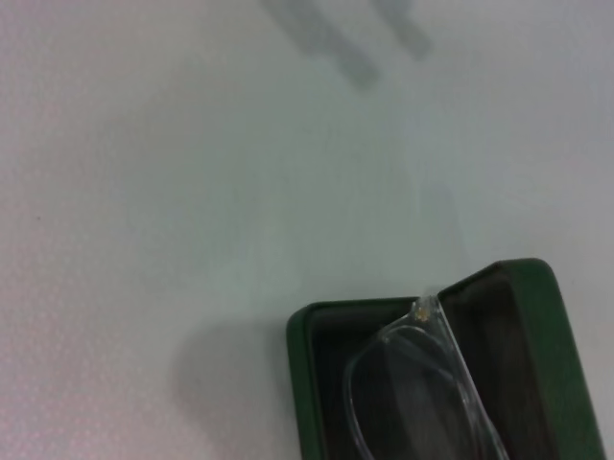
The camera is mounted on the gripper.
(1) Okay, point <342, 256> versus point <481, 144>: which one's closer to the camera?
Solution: point <342, 256>
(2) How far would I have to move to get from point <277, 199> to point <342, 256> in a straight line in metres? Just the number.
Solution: 0.040
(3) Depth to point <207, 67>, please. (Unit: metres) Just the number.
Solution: 0.272
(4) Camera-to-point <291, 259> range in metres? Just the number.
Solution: 0.260
